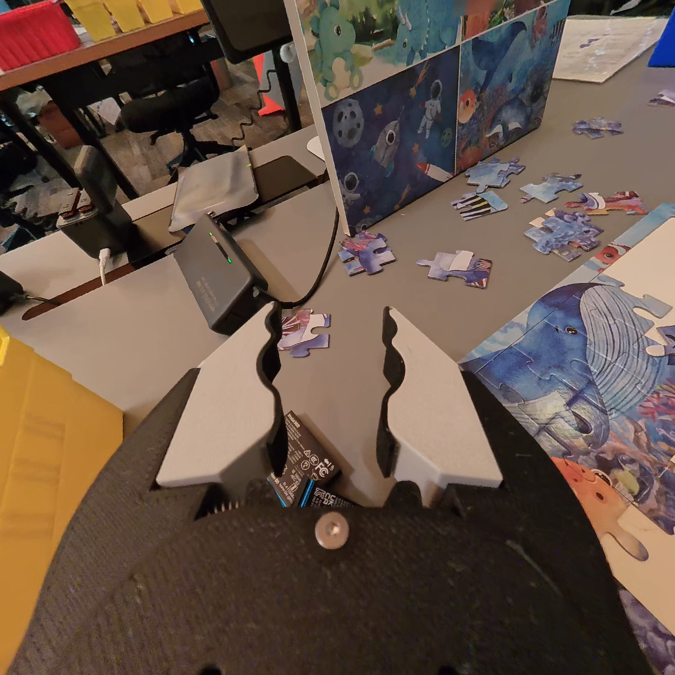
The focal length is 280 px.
how far away is point [344, 10] from the camera in this shot
I need it in millimetres. 192 millimetres
how far away is point [30, 401] from the camera in this shot
I need it in millimetres. 145 millimetres
how far away is point [392, 647] from the camera in this shot
I need it in millimetres. 38 millimetres
